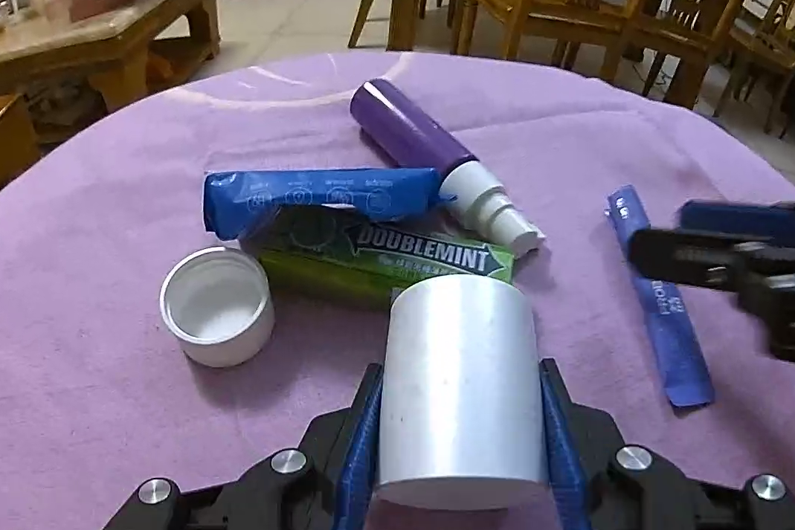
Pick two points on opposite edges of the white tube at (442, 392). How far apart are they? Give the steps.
True size ≈ 3.5 cm
Edge pixels: (383, 392), (540, 392)
Apparent size = 540 − 383 = 157 px
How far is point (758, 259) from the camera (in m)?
0.097
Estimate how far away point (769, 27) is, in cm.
203.0
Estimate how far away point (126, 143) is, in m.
0.172
